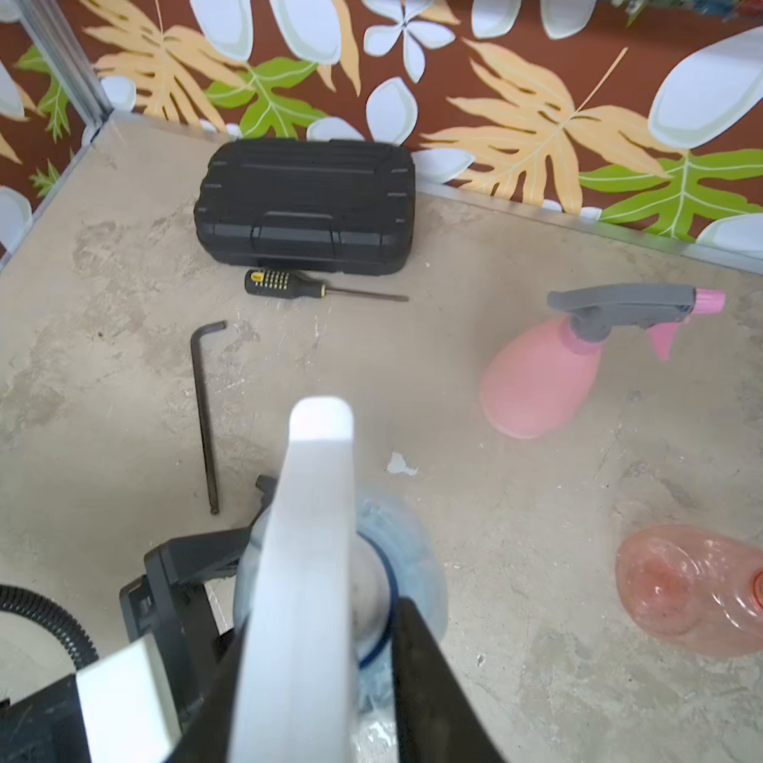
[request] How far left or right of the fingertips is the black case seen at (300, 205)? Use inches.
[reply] 1.4in left or so.
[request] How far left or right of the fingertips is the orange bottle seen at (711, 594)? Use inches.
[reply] 10.3in right or so.
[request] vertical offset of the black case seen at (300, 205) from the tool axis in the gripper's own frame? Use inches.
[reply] Shift 1.5in up.
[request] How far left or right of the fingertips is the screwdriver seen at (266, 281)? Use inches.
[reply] 3.0in left or so.
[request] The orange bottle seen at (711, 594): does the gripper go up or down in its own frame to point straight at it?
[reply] It's down in the gripper's frame.
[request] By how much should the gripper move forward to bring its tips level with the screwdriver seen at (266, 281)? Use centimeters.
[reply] Still 42.5cm.
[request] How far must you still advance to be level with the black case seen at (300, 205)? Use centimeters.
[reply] I'd say 43.9cm.
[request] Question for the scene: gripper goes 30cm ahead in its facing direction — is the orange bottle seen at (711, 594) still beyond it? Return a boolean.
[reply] False
